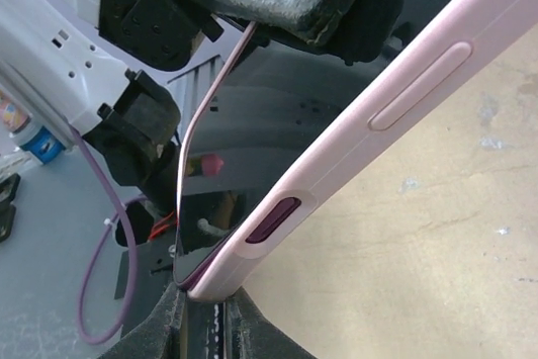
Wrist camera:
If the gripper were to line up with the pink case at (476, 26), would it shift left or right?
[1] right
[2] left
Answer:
1
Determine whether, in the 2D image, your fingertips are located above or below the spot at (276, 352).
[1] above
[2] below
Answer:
1
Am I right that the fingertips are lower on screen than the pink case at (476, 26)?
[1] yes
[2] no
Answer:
1
